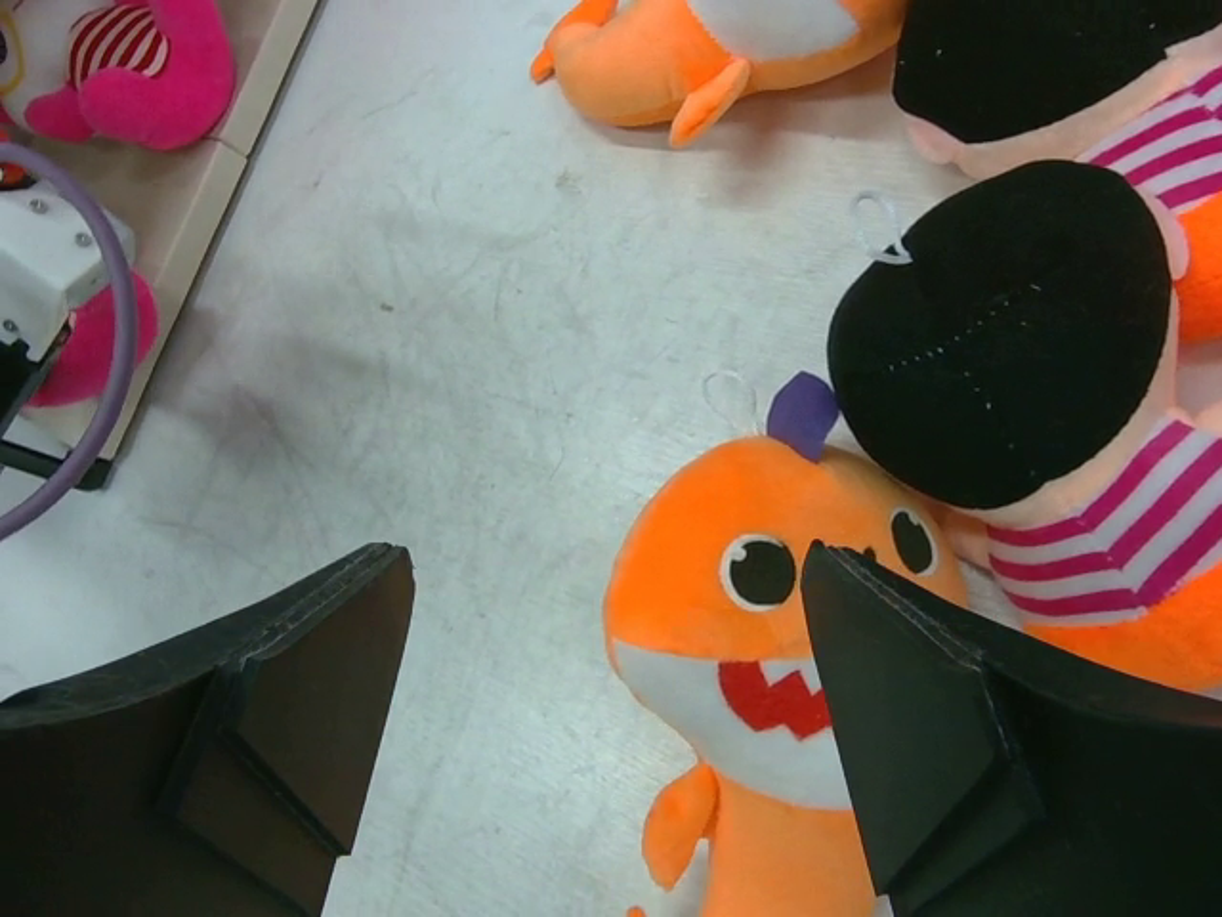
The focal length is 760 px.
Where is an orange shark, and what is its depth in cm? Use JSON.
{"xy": [707, 621], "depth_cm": 23.5}
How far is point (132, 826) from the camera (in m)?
0.065
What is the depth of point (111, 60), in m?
0.465
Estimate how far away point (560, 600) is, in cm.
35.8
